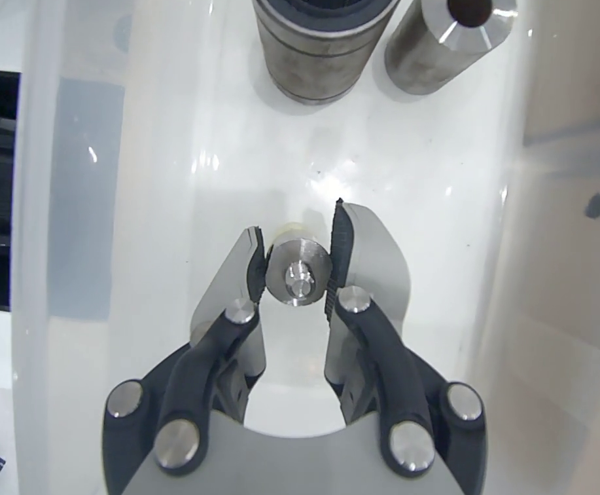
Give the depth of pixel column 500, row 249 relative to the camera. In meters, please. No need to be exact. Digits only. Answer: 0.17
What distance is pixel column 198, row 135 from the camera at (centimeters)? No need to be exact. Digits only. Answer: 16
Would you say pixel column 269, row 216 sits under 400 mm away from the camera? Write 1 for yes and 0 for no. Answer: 1
